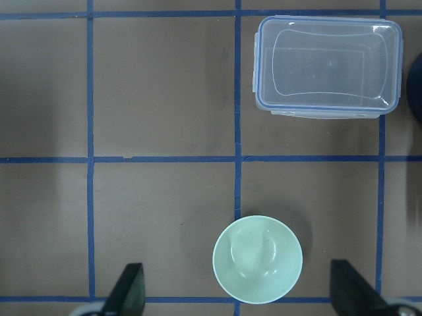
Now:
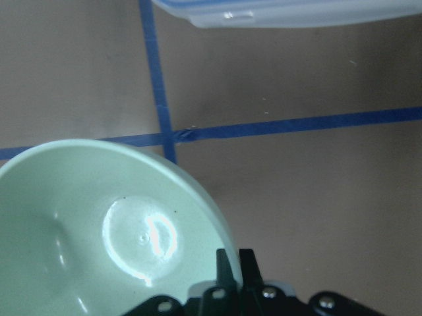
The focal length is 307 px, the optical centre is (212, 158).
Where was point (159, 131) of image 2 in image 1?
[234, 155]
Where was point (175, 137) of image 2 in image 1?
[242, 158]
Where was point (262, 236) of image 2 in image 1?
[281, 213]
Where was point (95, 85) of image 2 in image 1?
[205, 130]
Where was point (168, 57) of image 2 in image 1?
[244, 121]
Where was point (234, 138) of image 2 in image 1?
[271, 162]
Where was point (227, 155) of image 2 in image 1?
[267, 170]
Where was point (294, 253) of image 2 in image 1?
[296, 224]
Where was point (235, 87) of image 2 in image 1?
[274, 138]
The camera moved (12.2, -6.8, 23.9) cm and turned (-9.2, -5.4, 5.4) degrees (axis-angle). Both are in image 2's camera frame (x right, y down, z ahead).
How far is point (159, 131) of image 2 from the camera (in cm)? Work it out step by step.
Match in image 1: (234, 155)
Lens distortion: small
With the camera's turn undone = (234, 155) rotated by (9.2, 5.4, -5.4) degrees = (261, 101)
Parallax in x = 261 - 159 = 102 px
Pixels from centre = 261 - 212 = 49 px
Depth = (focal length * move right - pixels from centre * move ahead) / parallax = (307 * 12.2 - 49 * 23.9) / 102 = (3745.4 - 1171.1) / 102 = 2574.3 / 102 = 25.2 cm
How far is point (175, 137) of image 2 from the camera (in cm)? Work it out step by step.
Match in image 1: (242, 158)
Lens distortion: small
With the camera's turn undone = (242, 158) rotated by (9.2, 5.4, -5.4) degrees = (270, 104)
Parallax in x = 270 - 175 = 95 px
Pixels from centre = 270 - 212 = 58 px
Depth = (focal length * move right - pixels from centre * move ahead) / parallax = (307 * 12.2 - 58 * 23.9) / 95 = (3745.4 - 1386.2) / 95 = 2359.2 / 95 = 24.8 cm
